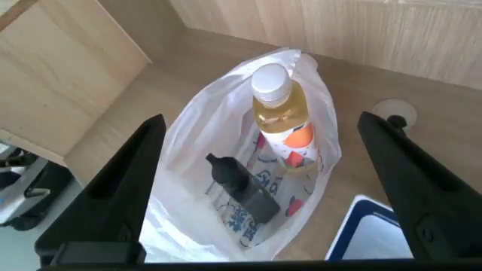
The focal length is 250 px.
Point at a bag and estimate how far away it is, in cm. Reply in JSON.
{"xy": [199, 229], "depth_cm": 29.2}
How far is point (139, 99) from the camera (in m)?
0.63
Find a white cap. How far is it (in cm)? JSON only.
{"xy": [269, 78], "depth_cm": 25.1}
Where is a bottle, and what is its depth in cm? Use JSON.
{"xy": [280, 106], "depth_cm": 26.3}
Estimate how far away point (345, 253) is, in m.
0.26
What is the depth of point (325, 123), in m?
0.35
